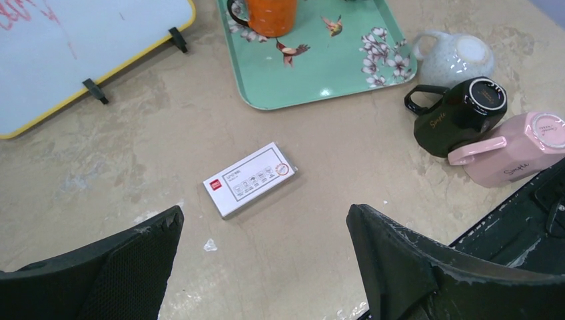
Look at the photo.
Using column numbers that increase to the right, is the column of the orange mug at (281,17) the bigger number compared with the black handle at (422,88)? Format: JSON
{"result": "no"}

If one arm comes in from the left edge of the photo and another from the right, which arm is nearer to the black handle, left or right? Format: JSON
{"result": "right"}

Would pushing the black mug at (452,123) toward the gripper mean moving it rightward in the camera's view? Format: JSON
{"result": "no"}

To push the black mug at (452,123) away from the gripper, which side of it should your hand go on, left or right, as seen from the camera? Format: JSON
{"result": "left"}

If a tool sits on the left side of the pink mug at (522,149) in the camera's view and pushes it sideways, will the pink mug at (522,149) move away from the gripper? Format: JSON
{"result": "yes"}

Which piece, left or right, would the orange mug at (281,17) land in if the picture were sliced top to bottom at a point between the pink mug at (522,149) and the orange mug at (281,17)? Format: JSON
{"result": "left"}

